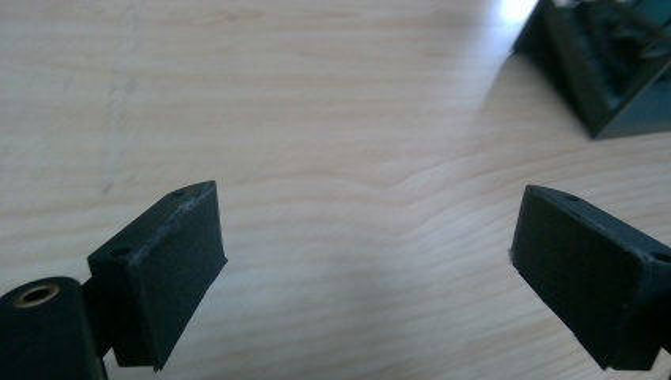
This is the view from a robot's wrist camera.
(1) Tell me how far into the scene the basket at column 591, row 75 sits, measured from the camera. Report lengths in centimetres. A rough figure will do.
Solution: 20 cm
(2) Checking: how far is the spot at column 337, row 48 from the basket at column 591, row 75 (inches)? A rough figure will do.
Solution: 6 in
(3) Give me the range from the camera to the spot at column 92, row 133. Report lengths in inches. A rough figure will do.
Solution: 6 in
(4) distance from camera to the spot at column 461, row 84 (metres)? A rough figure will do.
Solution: 0.22 m
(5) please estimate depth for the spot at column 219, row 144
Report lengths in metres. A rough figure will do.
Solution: 0.16 m
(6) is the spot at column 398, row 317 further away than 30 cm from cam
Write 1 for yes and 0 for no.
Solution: 0
